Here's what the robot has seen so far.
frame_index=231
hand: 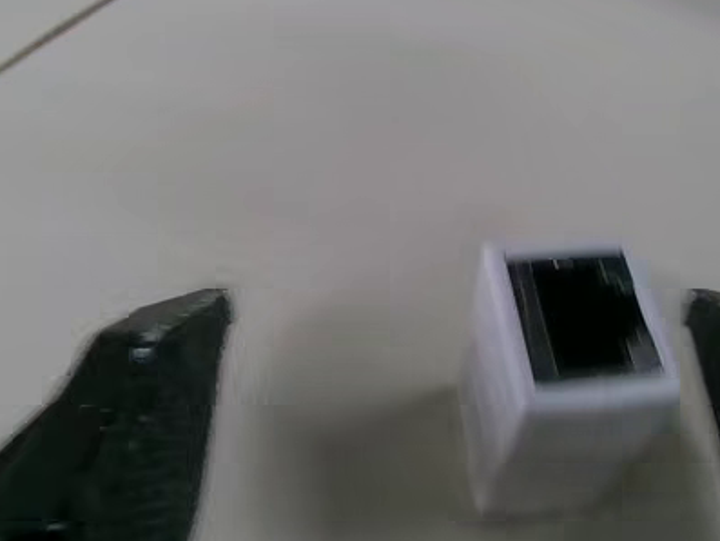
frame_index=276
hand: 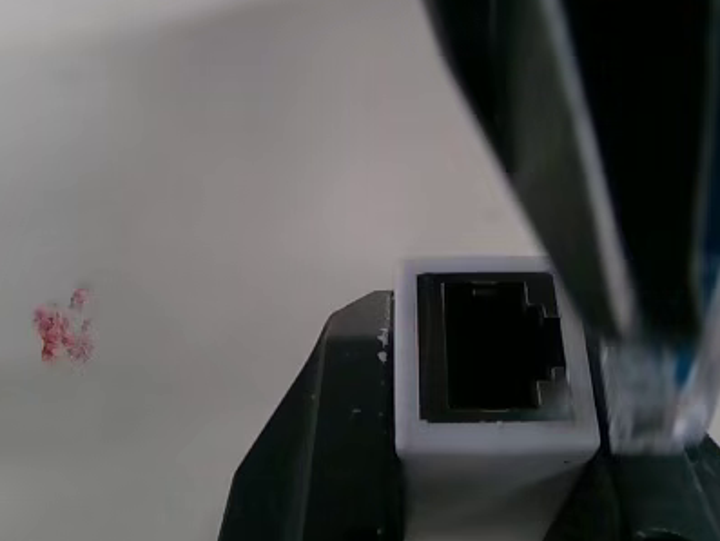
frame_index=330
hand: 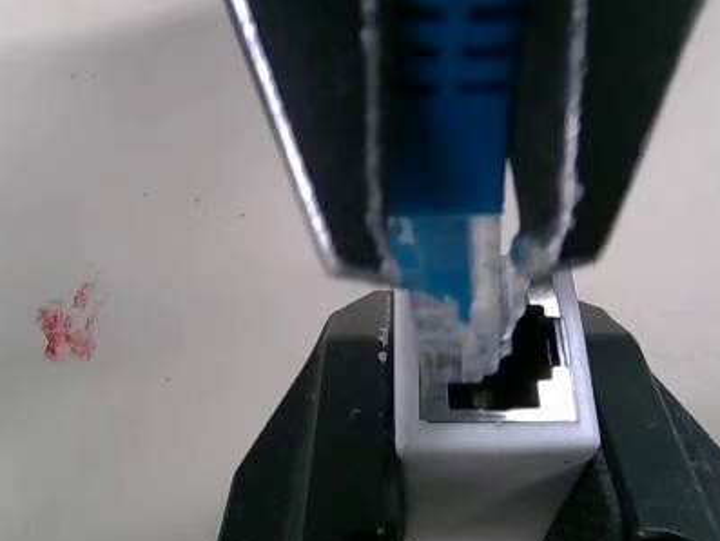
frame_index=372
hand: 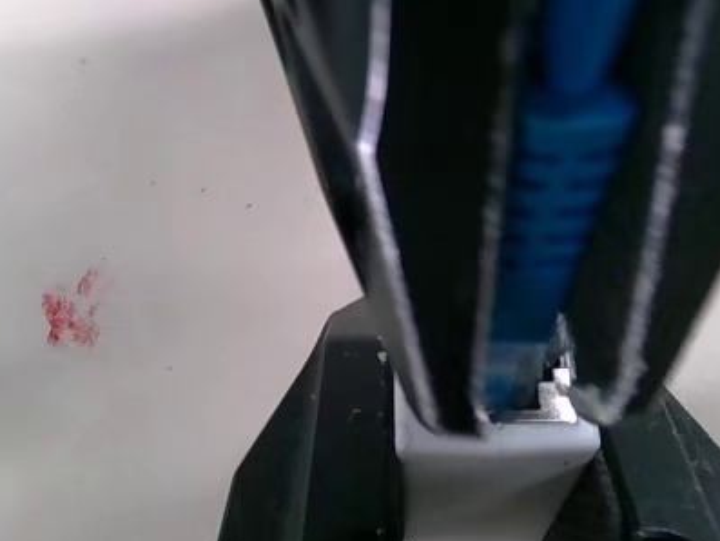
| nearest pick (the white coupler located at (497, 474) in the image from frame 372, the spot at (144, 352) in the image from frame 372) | The white coupler located at (497, 474) in the image from frame 372 |
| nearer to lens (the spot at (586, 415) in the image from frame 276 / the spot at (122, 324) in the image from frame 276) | The spot at (586, 415) in the image from frame 276 |
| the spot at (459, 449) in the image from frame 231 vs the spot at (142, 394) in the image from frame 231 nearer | The spot at (142, 394) in the image from frame 231 |
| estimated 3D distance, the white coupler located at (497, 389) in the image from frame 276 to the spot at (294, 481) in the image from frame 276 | 24 millimetres |
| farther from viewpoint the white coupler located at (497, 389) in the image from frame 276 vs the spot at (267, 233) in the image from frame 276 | The spot at (267, 233) in the image from frame 276 |
